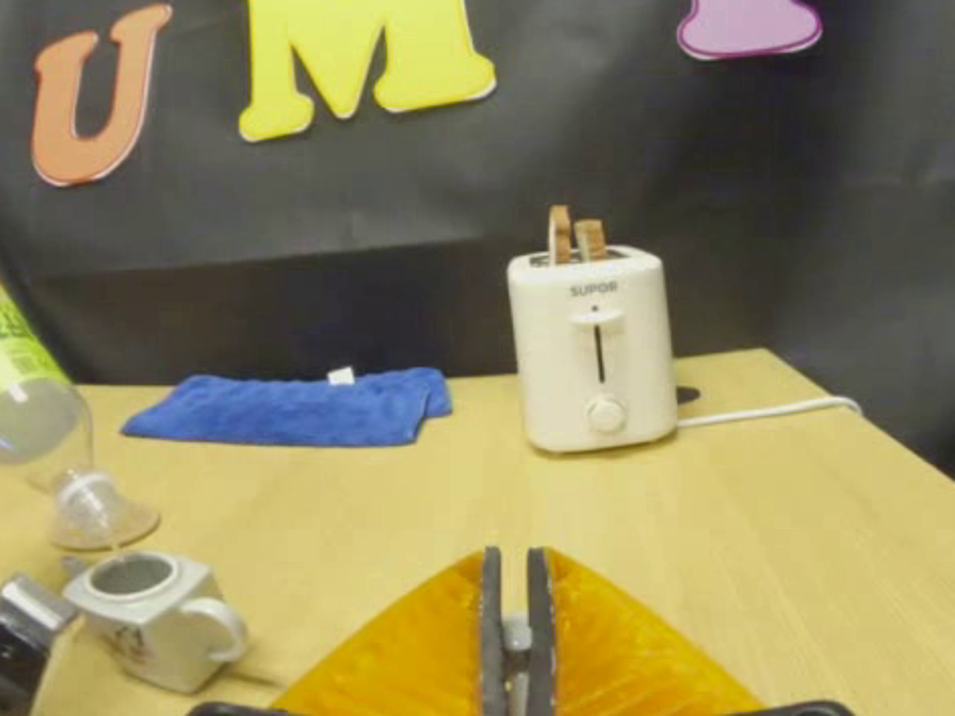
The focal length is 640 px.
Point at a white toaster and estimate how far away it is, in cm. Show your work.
Position in the image: (591, 307)
Edge pixels: (515, 356), (671, 340)
Apparent size = √((671 - 515)² + (356 - 340)²) = 157 px
Actual size ≈ 12.1 cm
Depth = focal length × actual size / apparent size = 640 × 12.1 / 157 = 49.3 cm
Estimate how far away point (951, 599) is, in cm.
20.5
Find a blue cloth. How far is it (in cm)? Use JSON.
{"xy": [258, 412], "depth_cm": 61.9}
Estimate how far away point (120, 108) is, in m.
0.827
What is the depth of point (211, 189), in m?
0.792
